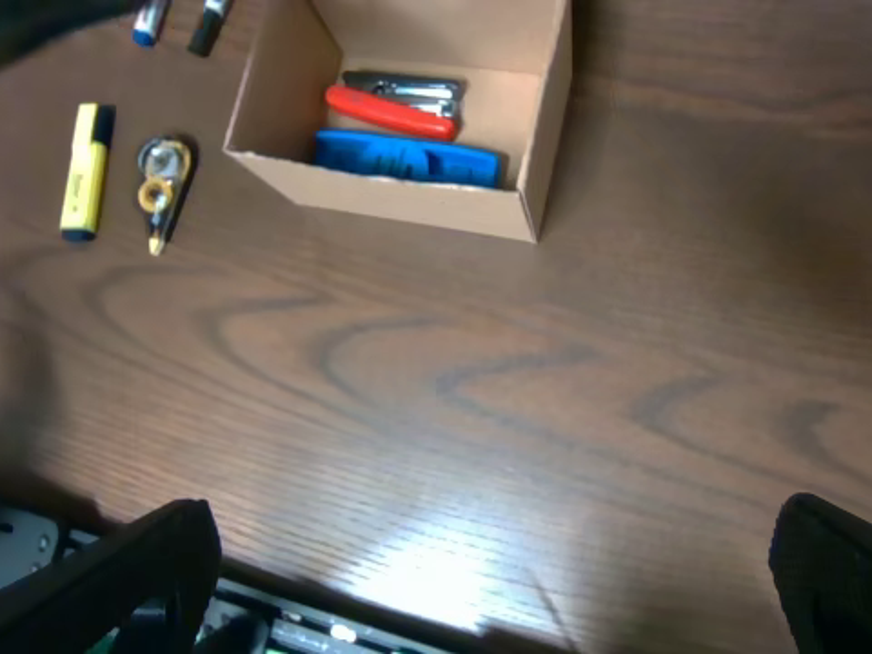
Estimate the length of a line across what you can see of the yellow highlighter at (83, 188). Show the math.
Actual span ≈ 11.4 cm
Edge pixels: (76, 239), (97, 105)
Apparent span = √((97 - 76)² + (239 - 105)²) = 136 px
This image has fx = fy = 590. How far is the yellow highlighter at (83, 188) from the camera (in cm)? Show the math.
Depth = focal length × actual span / apparent span = 590 × 11.4 / 136 = 49.5 cm
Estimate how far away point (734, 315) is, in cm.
39.3
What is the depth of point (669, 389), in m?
0.39
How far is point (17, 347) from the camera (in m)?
0.48
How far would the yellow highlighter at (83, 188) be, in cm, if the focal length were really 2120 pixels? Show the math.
Depth = focal length × actual span / apparent span = 2120 × 11.4 / 136 = 177.7 cm
